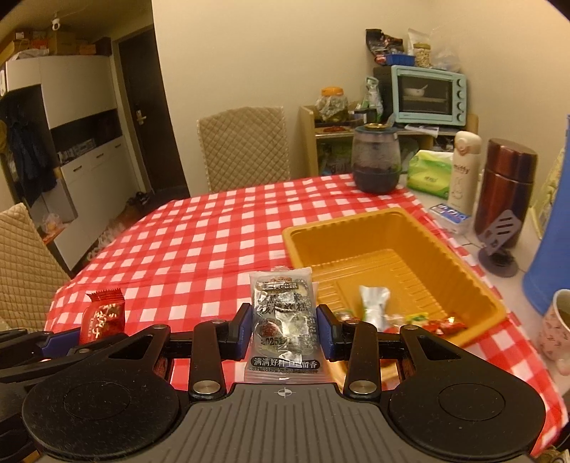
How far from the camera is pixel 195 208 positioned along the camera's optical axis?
0.686 metres

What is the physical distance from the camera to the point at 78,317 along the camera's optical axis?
0.378 meters

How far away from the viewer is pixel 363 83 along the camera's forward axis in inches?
48.39

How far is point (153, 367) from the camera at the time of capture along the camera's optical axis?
0.062m

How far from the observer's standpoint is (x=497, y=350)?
23.6 centimetres

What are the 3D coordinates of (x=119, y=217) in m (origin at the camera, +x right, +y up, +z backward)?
(-1.749, 0.308, -2.426)

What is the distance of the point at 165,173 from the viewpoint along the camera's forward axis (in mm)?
2990

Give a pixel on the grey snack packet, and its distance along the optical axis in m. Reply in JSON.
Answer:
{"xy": [283, 313], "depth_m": 0.135}

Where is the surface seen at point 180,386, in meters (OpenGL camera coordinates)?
(-0.124, -0.167, -0.270)

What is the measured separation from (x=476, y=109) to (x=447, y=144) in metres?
0.268

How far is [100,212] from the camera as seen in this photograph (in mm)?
2157

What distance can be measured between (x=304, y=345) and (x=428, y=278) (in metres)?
0.300

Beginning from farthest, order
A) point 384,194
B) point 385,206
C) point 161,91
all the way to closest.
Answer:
point 161,91 → point 384,194 → point 385,206

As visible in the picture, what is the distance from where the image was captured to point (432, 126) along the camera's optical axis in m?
1.094

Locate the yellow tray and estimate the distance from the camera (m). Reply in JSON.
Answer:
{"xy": [473, 281], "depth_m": 0.262}

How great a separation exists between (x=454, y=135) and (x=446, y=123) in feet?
0.235

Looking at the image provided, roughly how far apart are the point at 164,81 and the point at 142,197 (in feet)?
6.360

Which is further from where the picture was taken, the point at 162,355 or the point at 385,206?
the point at 385,206

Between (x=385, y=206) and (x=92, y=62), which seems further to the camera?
(x=92, y=62)
